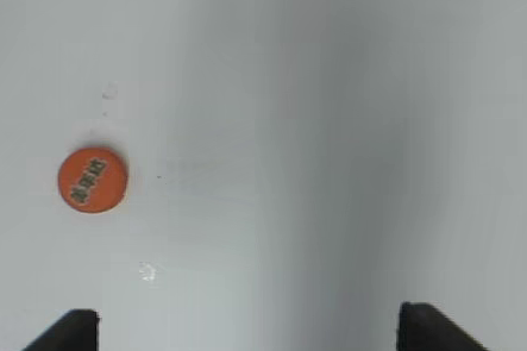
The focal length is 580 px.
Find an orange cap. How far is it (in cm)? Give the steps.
Pixel: (94, 174)
Opposite edges: (58, 180), (127, 180)
Span in pixels = 127 − 58 = 69 px
Actual span ≈ 2.9 cm
Depth = focal length × actual span / span in pixels = 580 × 2.9 / 69 = 24.4 cm
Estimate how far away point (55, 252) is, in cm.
26.7
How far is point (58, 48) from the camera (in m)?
0.255
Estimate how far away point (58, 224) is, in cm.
26.5
